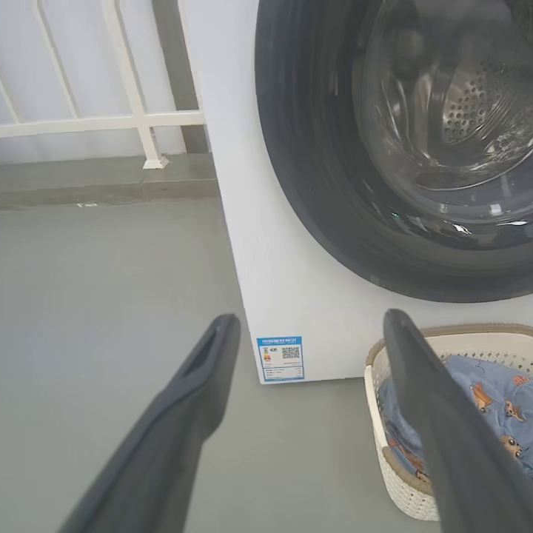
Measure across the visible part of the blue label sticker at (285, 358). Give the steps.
Actual size ≈ 6.3 cm
Opposite edges: (260, 360), (302, 358)
Apparent size = sqrt((302 - 260)^2 + (360 - 358)^2) = 42 px
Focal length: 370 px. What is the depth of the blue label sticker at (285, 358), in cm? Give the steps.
Depth = focal length * actual size / apparent size = 370 * 6.3 / 42 = 55.5 cm
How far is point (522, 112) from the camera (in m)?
0.40
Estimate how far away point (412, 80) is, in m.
0.37
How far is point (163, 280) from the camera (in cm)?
80.2
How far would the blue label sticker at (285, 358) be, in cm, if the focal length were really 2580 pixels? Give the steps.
Depth = focal length * actual size / apparent size = 2580 * 6.3 / 42 = 387.0 cm
